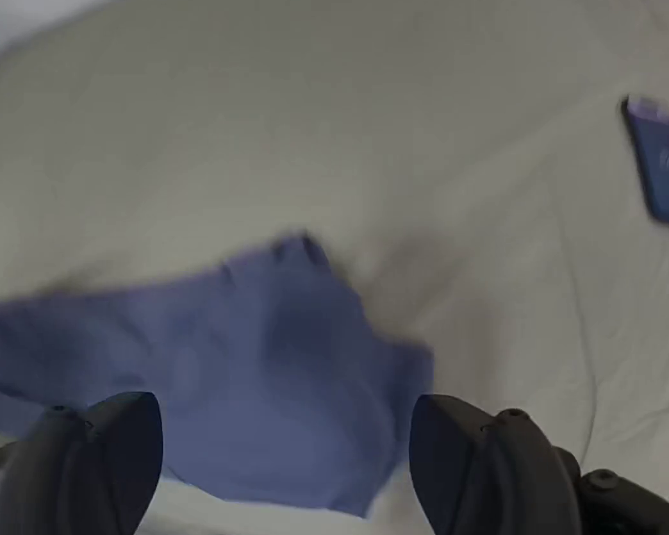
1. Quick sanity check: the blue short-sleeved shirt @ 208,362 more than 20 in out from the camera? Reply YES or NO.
NO
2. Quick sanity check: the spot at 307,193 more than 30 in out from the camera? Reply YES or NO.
NO
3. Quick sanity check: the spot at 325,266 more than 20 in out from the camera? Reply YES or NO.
NO
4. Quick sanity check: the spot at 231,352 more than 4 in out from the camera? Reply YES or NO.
YES
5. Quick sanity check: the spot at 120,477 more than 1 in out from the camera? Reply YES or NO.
YES
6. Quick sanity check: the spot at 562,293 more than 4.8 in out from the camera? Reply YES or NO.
YES
